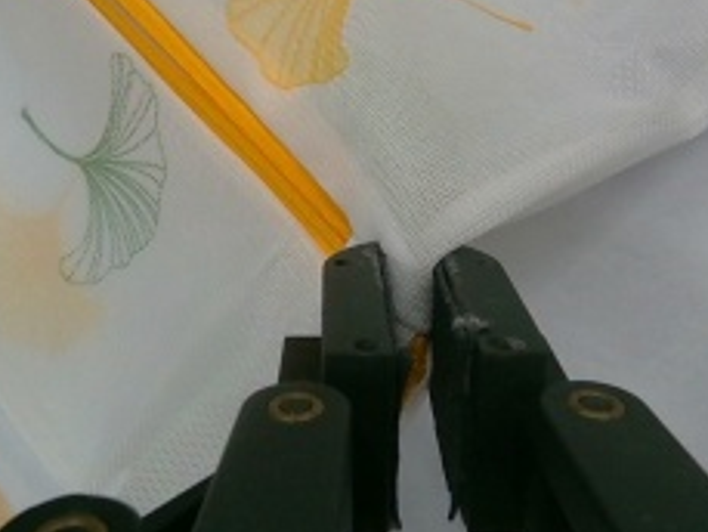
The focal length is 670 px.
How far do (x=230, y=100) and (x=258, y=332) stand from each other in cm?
5.7

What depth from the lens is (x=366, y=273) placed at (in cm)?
9.8

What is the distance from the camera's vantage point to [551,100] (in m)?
0.13

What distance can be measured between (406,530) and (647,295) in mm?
69

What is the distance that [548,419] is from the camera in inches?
2.69

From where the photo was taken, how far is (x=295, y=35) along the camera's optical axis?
6.35 inches

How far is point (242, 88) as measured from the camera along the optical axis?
0.16m

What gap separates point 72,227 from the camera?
0.18 m

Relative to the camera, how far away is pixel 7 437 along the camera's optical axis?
164 mm

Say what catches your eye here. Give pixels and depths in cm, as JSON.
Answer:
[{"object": "zipper", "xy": [174, 81], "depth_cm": 17.0}]

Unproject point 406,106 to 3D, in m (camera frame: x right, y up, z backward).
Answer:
(0.011, 0.033, -0.140)

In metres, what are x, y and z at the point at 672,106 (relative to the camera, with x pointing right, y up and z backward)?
(0.060, 0.030, -0.125)

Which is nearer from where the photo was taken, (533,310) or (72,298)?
(533,310)

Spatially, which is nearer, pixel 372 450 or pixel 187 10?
pixel 372 450

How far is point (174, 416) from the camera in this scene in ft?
0.48

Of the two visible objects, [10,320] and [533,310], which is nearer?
[533,310]

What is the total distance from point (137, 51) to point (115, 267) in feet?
0.19

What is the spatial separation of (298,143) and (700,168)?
0.09 metres
